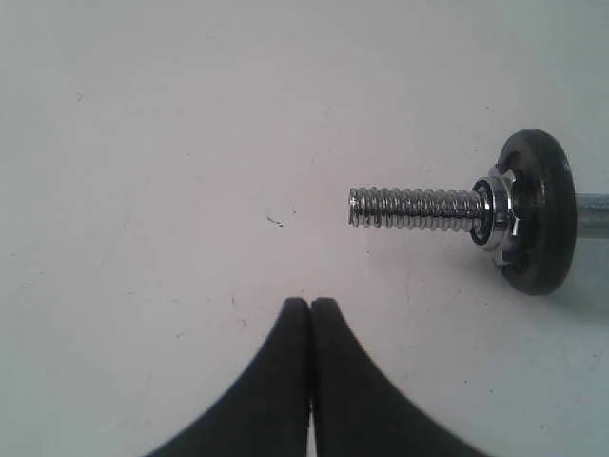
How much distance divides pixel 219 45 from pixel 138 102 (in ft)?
0.422

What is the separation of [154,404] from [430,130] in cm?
28.1

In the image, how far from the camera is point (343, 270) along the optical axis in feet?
0.902

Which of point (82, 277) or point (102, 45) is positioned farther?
point (102, 45)

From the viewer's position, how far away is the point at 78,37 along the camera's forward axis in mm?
511

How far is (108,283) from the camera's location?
0.891 ft

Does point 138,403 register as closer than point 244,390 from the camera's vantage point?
No

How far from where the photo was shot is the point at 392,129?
0.382 meters

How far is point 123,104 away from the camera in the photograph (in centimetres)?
41.1

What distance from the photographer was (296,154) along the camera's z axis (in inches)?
14.09

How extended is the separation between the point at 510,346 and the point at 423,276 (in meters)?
0.056

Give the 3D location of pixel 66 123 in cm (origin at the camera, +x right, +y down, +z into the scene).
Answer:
(-19.4, -6.9, 38.8)

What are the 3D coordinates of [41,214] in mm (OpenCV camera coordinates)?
(-172, 5, 311)

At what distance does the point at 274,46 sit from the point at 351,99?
130 mm

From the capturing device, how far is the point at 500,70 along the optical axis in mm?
451

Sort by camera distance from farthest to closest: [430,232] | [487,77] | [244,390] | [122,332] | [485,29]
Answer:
[485,29] → [487,77] → [430,232] → [122,332] → [244,390]

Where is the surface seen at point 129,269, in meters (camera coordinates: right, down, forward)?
(-0.102, 0.037, 0.278)

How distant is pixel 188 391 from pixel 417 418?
18.2cm

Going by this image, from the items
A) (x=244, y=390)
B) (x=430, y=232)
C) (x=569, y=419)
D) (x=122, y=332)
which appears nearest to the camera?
(x=244, y=390)

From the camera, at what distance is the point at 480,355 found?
23.6 centimetres

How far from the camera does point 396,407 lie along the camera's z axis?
0.234ft

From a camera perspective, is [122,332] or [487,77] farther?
[487,77]

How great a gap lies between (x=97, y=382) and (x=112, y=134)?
0.692ft
